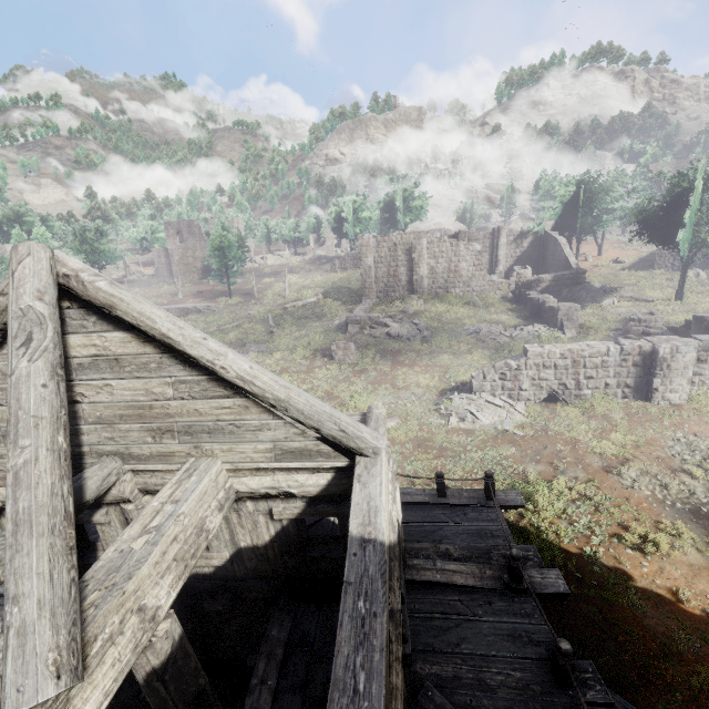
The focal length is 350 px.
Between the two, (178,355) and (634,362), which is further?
(634,362)

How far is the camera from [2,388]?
5.42 metres

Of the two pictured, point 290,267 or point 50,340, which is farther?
point 290,267

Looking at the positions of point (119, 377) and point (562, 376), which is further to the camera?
point (562, 376)

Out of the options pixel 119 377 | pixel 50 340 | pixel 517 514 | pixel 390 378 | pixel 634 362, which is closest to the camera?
pixel 50 340

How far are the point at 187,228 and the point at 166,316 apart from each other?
73516 millimetres

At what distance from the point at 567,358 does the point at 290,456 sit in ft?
45.4

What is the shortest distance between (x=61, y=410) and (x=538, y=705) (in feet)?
22.5

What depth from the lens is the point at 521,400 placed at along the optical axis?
15.6 m

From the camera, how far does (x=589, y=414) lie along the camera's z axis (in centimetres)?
1445

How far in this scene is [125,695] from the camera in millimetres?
7039

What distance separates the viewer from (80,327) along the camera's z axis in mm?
5012

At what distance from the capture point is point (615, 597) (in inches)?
301

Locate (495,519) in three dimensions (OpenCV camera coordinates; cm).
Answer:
(318, 370, 797)

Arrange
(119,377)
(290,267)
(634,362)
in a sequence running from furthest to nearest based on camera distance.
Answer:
(290,267), (634,362), (119,377)

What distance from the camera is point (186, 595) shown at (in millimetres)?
6719

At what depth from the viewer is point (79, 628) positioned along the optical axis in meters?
2.77

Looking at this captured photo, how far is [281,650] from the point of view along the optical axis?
5559 mm

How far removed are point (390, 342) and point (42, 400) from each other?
2015cm

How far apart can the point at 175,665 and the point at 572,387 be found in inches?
632

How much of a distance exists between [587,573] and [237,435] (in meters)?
8.76

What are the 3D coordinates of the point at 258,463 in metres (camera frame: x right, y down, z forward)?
(-1.45, 1.65, 5.35)

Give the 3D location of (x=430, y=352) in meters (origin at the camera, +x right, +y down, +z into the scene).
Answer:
(4.74, -0.10, 22.14)
